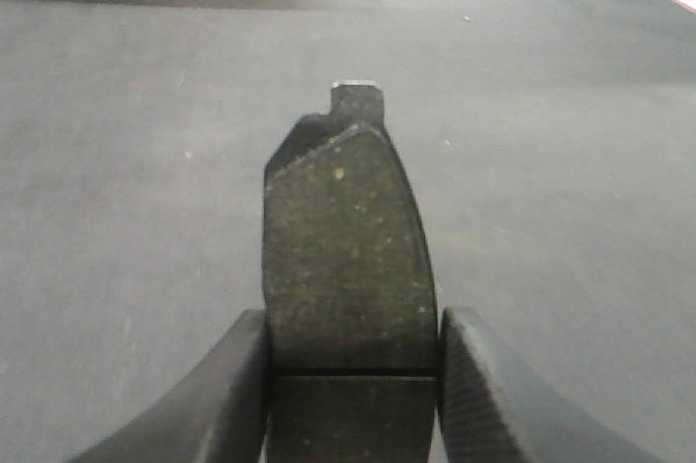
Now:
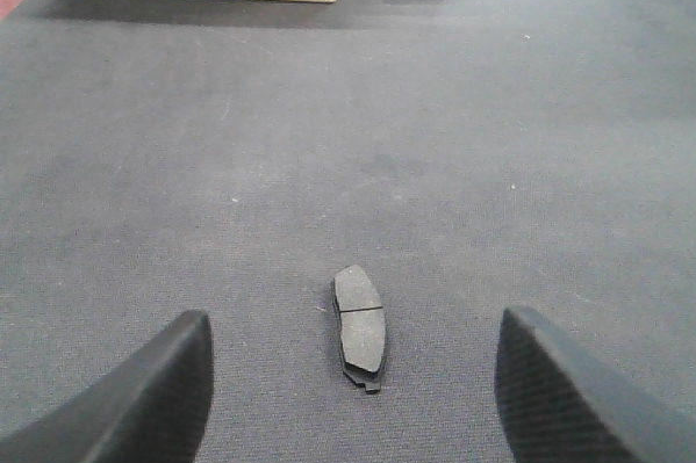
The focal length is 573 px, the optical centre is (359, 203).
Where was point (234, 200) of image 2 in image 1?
[188, 155]
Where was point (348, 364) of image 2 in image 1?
hidden
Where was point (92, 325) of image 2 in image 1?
[55, 259]
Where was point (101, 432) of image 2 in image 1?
on the gripper
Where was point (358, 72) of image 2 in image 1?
[307, 47]
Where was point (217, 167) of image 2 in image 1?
[172, 128]
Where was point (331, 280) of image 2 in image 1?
hidden
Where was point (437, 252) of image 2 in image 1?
hidden
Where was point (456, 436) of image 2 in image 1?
hidden
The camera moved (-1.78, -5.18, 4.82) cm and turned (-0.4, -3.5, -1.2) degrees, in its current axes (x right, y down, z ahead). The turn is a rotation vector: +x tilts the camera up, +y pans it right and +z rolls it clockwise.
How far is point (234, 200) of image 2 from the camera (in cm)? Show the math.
Same point in image 1: (188, 155)
Lens distortion: small
Without the rotation = (188, 155) rotated by (0.4, 3.5, 1.2) degrees = (226, 149)
Parallax in y = 149 − 200 = -51 px
Pixels from centre = 149 − 203 = -54 px
Depth = (focal length × move down − pixels from centre × move ahead) ÷ parallax = (573 × (-5.18) − (-54) × 4.82) ÷ (-51) = (-2968.14 − (-260.28)) ÷ (-51) = -2707.86 ÷ (-51) = 53.1 cm
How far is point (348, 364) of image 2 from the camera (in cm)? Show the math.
Same point in image 1: hidden, so can't triangulate
Estimated depth ≈ 39.3 cm
